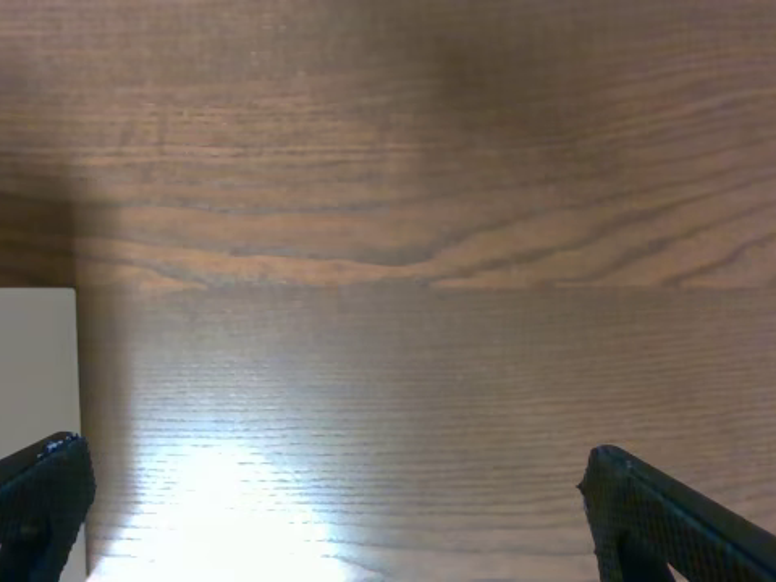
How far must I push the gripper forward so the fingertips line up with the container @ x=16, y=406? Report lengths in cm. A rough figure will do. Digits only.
14
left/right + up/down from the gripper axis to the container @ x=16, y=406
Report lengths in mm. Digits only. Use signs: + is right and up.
[-156, -88]
